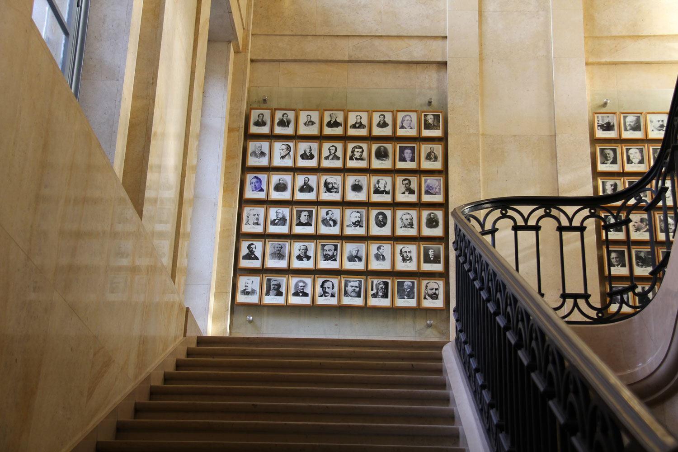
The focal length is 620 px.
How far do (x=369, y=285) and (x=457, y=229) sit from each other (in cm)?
443

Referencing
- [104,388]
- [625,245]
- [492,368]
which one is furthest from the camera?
[625,245]

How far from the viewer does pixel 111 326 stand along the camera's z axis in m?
4.40

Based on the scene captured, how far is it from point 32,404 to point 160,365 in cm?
206

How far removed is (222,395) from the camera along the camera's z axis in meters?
5.05

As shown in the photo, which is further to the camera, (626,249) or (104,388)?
(626,249)

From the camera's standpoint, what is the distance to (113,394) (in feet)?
14.6

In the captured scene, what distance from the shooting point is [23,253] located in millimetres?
3213

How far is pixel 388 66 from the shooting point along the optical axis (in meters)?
10.1

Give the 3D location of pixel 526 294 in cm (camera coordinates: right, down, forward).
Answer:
(82, 30, 273)

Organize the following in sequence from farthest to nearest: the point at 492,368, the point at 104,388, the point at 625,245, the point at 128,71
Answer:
the point at 625,245
the point at 128,71
the point at 104,388
the point at 492,368

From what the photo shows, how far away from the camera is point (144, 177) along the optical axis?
19.2ft

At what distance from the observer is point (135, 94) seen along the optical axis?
19.8 ft

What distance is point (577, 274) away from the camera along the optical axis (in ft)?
29.4

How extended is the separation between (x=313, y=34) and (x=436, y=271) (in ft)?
14.2

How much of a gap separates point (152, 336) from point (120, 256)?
40.0 inches

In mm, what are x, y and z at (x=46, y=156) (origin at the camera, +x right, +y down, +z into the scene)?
(-1622, -385, 3463)

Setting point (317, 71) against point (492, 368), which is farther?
point (317, 71)

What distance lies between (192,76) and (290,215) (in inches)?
111

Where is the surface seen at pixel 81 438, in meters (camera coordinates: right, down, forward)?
(-1.60, 1.32, 3.87)

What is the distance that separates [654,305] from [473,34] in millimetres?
6631

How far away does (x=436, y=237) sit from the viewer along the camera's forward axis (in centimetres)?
938
